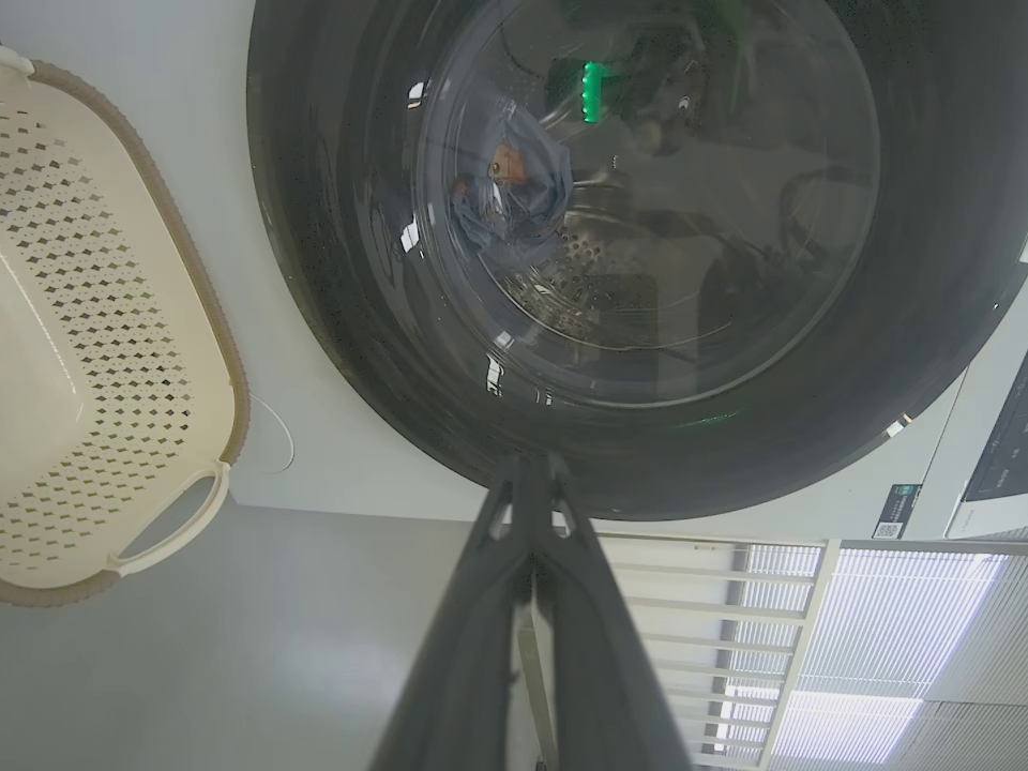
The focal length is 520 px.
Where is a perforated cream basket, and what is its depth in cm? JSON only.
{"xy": [55, 392], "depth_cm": 40.8}
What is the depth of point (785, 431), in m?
0.377
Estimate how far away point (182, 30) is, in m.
0.319
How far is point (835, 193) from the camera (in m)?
0.313
